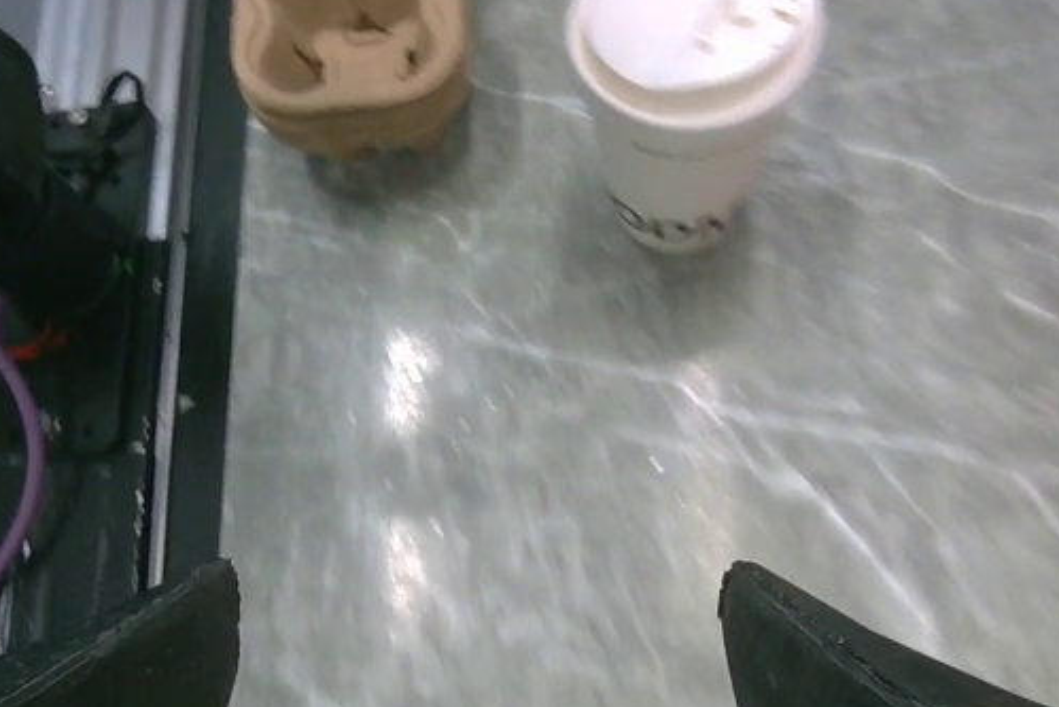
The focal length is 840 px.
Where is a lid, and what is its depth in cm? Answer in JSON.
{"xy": [671, 30], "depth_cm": 28.8}
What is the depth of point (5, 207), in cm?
32.8
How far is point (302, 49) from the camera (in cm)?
40.3
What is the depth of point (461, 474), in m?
0.39
